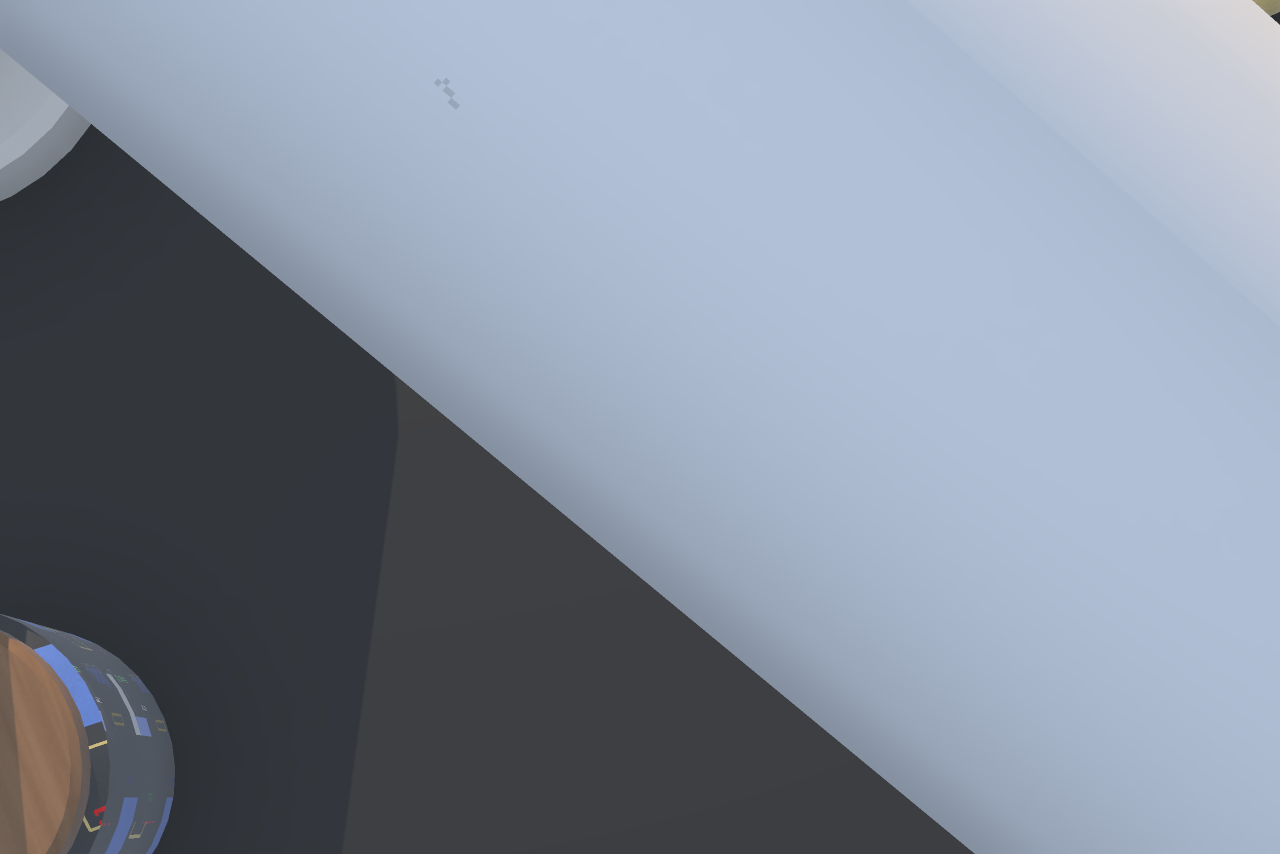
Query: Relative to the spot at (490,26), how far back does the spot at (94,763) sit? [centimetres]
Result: ~48.6 centimeters
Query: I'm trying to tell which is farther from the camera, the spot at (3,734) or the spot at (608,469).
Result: The spot at (3,734)
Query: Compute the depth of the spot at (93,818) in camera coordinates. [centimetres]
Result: ~70.2 centimeters
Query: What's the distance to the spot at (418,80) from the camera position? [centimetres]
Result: ~21.8 centimeters
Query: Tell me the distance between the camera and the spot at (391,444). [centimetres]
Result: ~81.6 centimeters
